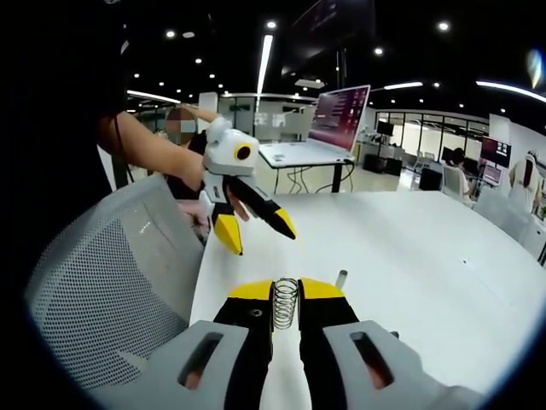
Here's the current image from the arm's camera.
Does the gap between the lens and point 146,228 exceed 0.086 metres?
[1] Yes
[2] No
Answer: [1]
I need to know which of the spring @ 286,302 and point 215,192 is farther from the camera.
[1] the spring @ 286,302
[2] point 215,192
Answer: [2]
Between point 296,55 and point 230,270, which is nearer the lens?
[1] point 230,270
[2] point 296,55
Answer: [1]
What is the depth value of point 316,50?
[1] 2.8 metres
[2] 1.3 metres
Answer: [1]
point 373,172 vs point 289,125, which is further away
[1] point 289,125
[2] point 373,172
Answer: [1]
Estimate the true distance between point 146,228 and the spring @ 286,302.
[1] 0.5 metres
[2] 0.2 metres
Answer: [2]
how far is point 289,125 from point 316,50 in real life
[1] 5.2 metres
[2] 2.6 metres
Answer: [2]
